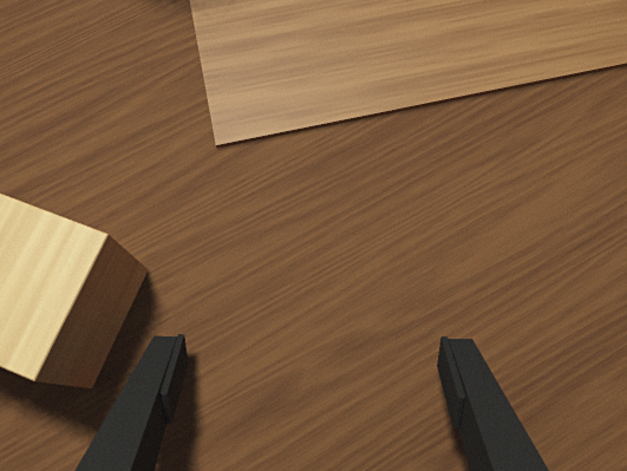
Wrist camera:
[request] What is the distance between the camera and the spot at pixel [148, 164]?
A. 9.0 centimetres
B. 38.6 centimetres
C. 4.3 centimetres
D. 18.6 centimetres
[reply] D
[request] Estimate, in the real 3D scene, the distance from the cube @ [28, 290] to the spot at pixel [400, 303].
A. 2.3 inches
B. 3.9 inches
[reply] B
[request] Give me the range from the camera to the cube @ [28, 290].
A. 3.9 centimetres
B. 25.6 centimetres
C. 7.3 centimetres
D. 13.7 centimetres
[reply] D
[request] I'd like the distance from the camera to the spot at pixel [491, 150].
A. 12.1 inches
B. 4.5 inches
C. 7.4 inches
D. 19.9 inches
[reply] C
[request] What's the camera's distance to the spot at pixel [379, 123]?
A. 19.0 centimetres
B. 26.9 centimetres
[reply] A
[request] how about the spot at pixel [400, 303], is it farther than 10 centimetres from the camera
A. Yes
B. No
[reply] A
